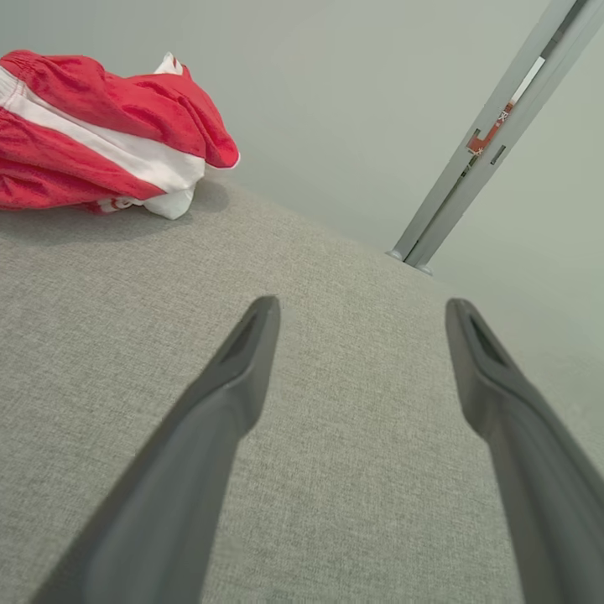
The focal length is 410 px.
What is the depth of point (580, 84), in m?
0.621
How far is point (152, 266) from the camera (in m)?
0.280
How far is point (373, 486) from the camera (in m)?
0.231
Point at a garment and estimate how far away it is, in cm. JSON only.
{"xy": [7, 125], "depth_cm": 21.5}
